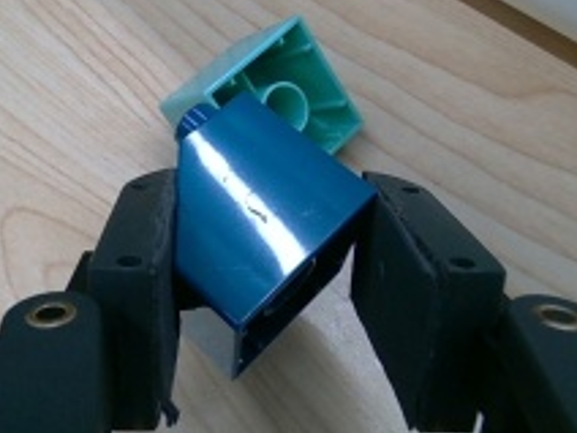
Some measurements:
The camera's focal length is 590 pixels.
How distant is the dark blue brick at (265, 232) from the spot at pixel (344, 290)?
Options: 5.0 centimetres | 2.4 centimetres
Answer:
5.0 centimetres
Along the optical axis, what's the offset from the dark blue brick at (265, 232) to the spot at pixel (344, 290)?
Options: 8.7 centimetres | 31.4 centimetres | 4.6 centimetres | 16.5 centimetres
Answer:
4.6 centimetres
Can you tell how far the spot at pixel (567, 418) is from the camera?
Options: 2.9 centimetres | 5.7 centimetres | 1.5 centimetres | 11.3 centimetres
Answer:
5.7 centimetres
